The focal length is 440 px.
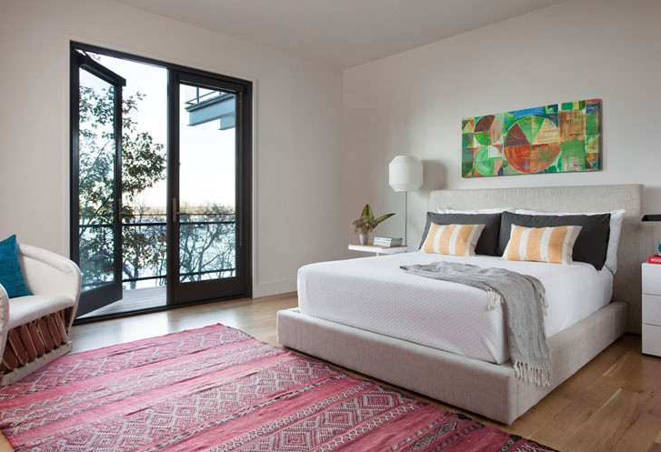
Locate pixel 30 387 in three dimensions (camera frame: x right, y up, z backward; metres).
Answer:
(-1.62, -0.87, -2.39)

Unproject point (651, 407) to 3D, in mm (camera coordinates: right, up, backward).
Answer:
(1534, -868, -2101)

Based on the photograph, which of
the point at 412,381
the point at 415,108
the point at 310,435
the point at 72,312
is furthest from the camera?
the point at 415,108

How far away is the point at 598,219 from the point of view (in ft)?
10.4

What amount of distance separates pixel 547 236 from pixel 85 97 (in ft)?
12.8

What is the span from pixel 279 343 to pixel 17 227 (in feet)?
7.09

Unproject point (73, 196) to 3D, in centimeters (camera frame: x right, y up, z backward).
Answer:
(-210, 24, -361)

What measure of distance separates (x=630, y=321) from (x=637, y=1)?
7.98ft

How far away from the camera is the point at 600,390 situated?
2.30 metres

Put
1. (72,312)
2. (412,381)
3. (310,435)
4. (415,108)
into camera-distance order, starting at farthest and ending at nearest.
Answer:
(415,108) > (72,312) > (412,381) > (310,435)

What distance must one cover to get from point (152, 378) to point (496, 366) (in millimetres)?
1856

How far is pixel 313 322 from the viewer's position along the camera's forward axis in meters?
2.82

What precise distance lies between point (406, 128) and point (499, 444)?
3.79 meters

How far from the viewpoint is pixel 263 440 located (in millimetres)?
1833

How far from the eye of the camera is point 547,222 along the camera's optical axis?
10.9 feet

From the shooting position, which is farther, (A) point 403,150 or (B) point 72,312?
(A) point 403,150

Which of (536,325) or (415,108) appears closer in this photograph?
(536,325)

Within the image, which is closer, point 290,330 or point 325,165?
point 290,330

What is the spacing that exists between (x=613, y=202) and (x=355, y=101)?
3.22m

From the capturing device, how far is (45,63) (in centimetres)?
342

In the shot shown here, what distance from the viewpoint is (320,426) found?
1939 millimetres

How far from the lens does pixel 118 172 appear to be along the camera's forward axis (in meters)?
4.01

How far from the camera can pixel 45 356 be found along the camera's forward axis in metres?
2.72
